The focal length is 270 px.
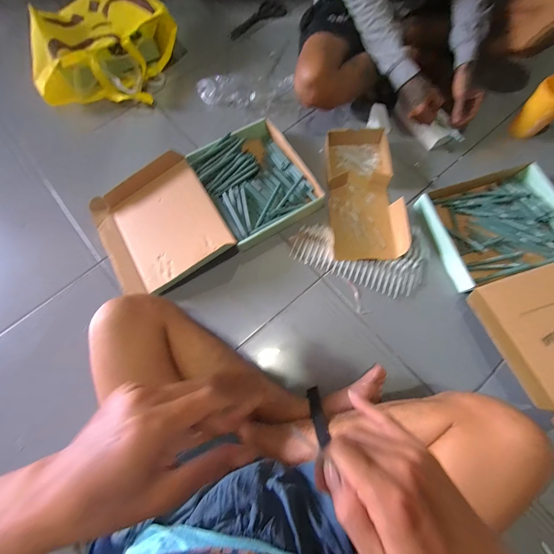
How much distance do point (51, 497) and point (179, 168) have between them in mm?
690

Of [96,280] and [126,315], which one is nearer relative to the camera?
[126,315]

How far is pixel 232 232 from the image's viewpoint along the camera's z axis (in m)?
0.66

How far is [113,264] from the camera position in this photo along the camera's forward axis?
2.209 ft

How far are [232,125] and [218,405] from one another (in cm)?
84.5

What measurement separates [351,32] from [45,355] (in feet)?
4.04

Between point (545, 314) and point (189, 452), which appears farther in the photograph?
point (545, 314)

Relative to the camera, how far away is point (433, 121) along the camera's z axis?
2.371 feet

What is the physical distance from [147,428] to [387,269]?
2.016 ft

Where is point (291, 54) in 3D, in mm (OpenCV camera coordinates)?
(46, -725, 870)

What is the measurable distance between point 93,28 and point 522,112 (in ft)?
4.28

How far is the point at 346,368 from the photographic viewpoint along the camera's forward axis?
582 mm

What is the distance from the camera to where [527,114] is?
2.311 feet

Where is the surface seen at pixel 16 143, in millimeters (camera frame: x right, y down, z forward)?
(-741, -380, 761)

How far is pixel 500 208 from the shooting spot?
2.266 ft

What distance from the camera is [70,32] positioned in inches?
34.52

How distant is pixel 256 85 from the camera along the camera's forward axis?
2.751 feet

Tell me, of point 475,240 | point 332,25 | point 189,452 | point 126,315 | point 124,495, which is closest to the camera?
point 124,495

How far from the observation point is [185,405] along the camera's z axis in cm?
18.1

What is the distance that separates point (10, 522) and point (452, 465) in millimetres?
443

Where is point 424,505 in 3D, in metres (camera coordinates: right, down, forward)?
(0.092, 0.142, 0.166)

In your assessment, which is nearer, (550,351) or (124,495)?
(124,495)

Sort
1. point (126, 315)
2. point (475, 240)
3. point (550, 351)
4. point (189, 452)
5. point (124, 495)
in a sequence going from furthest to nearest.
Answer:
point (475, 240), point (550, 351), point (126, 315), point (189, 452), point (124, 495)
